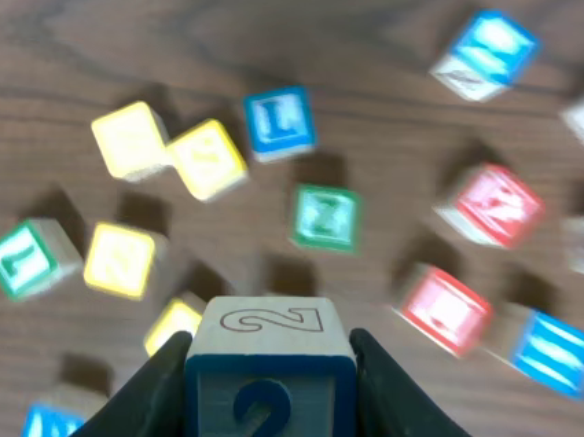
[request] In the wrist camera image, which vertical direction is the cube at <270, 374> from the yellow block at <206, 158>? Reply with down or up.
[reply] down
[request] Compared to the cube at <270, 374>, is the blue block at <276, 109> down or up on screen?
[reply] up
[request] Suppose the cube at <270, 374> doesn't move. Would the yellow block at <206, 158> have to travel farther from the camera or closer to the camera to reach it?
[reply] closer
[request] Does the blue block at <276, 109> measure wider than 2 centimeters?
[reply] yes
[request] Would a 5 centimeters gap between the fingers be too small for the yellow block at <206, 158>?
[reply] no
